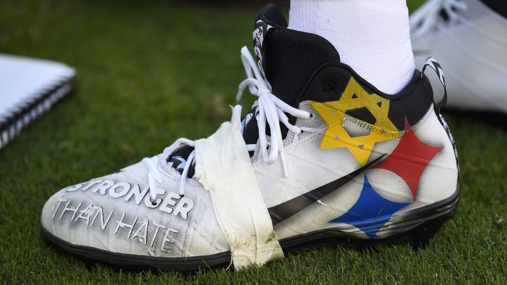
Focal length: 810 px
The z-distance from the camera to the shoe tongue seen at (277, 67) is 594 millimeters.
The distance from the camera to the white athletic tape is 597 millimeters.
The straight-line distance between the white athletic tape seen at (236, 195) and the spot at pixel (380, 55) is 147 millimeters.
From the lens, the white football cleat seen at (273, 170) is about 596 millimeters away.
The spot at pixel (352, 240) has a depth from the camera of 632 millimeters.
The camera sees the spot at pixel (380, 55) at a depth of 585 millimeters.
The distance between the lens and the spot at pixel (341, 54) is 582 millimeters.
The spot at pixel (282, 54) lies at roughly 586 millimeters from the camera.
